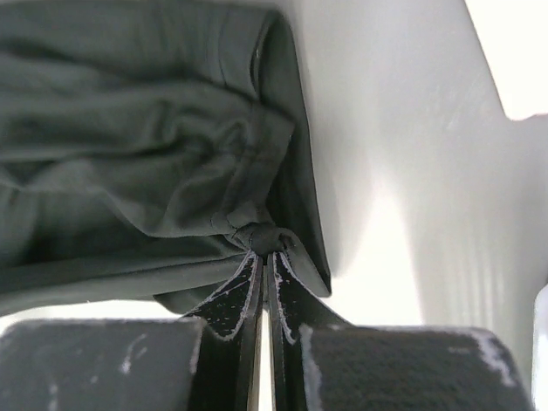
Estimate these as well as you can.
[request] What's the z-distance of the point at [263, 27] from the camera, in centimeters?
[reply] The depth at the point at [263, 27] is 14.1cm.
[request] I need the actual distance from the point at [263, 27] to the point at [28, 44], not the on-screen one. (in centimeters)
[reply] Going straight from the point at [263, 27] to the point at [28, 44] covers 12.0cm.
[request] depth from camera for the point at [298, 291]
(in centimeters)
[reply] The camera is separated from the point at [298, 291] by 9.6cm.
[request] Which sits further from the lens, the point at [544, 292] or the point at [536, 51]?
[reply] Looking at the point at [536, 51] and the point at [544, 292], the one further back is the point at [544, 292].
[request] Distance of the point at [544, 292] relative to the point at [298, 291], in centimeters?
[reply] The estimated distance from the point at [544, 292] to the point at [298, 291] is 16.0cm.
